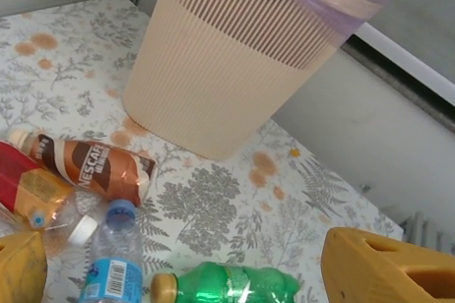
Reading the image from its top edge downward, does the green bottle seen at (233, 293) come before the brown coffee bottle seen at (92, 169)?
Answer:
no
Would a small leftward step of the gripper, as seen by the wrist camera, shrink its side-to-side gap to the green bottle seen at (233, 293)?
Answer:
no
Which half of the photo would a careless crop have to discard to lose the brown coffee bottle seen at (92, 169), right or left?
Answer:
left
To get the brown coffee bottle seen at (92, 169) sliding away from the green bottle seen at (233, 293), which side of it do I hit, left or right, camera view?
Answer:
right
